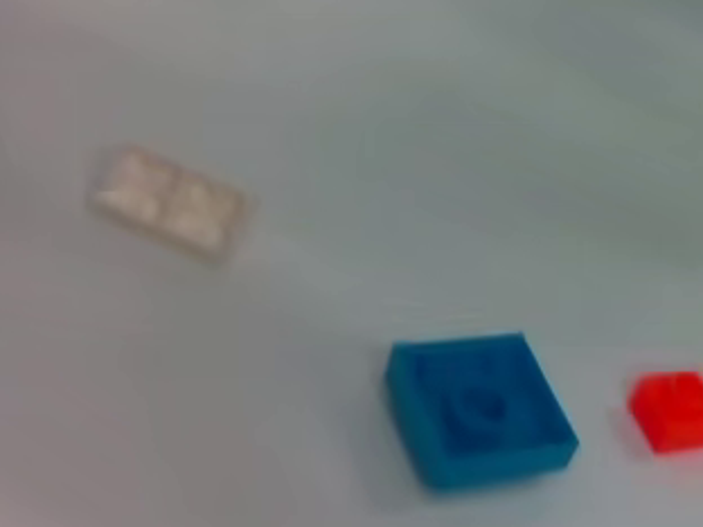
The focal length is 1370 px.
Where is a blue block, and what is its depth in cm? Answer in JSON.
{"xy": [481, 422], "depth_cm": 28.2}
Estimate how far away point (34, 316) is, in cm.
28.1
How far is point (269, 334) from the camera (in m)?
0.297
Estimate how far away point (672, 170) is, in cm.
39.1
